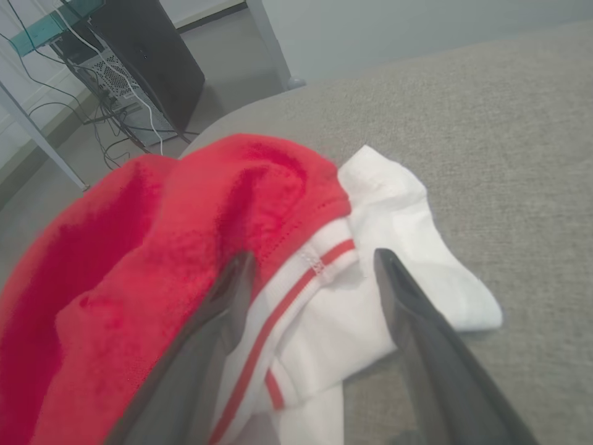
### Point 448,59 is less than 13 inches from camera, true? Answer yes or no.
Yes.

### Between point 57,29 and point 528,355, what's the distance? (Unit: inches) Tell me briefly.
About 47.2 inches.

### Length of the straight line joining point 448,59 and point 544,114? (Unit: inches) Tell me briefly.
Around 3.6 inches, point to point.

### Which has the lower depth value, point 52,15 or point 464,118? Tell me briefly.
Looks like point 464,118.

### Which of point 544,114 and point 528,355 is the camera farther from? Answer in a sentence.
That's point 544,114.

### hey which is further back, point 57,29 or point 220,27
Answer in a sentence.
Point 220,27 sits farther back.

